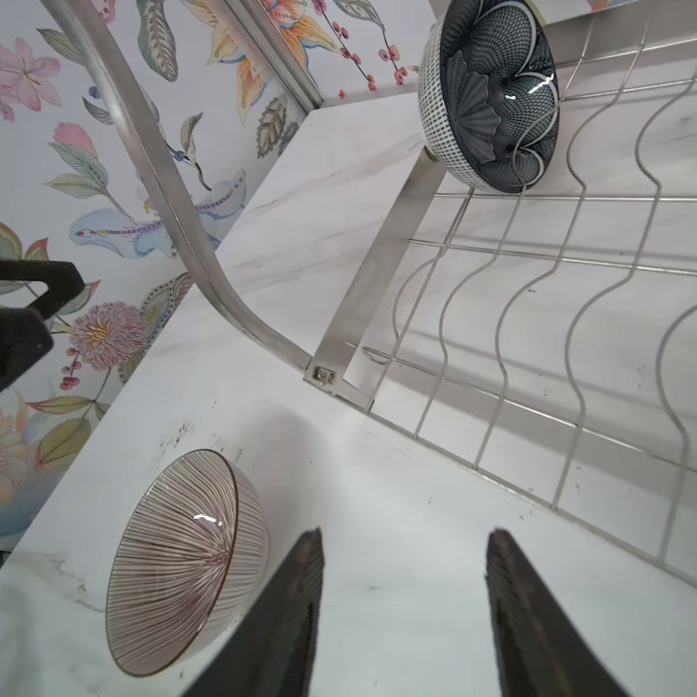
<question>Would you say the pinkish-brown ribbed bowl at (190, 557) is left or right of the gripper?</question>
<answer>Confirmed: left.</answer>
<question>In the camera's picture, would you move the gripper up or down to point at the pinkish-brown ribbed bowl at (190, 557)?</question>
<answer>The answer is down.</answer>
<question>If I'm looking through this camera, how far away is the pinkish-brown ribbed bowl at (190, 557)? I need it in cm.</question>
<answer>28.2 centimetres or so.</answer>
